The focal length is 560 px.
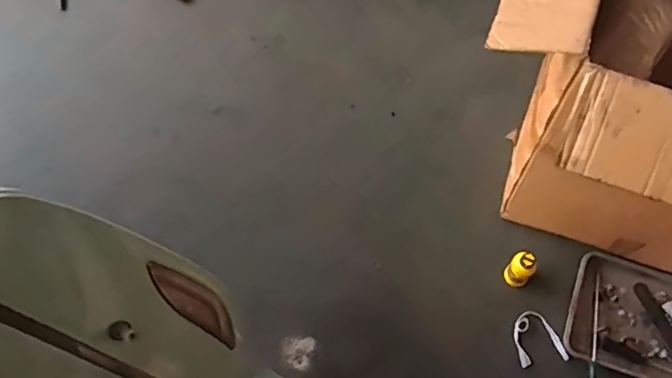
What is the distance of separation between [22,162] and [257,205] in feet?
1.978

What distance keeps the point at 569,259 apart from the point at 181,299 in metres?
1.035

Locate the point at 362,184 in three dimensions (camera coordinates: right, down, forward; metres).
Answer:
(0.082, -0.010, 1.554)

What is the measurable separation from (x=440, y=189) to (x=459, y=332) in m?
0.395

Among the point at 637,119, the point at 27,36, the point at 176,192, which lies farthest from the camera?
the point at 27,36

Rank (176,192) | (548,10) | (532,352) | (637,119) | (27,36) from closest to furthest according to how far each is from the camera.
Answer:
1. (637,119)
2. (548,10)
3. (532,352)
4. (176,192)
5. (27,36)

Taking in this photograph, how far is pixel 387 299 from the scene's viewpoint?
1.384 metres

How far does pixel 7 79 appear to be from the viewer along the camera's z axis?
5.661 ft

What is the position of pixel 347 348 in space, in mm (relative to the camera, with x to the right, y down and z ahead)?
(32, 395, 1359)

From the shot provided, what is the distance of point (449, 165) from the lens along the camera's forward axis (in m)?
1.534

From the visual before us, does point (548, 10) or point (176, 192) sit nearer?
point (548, 10)

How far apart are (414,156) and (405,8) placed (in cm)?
47.3

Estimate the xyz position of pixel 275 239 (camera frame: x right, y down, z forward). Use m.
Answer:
(-0.155, 0.139, 1.539)

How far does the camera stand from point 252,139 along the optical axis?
1544 millimetres

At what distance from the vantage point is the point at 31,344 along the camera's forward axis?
578 millimetres

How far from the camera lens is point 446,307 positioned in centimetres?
144.6

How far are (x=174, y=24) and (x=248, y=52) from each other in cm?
27.7

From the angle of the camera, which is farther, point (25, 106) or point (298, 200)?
point (25, 106)

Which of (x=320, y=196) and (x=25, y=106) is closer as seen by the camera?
(x=320, y=196)

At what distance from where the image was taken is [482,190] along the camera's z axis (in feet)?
4.941

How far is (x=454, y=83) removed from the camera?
5.193 feet

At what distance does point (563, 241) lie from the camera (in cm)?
140.7

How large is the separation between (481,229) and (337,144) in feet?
1.519
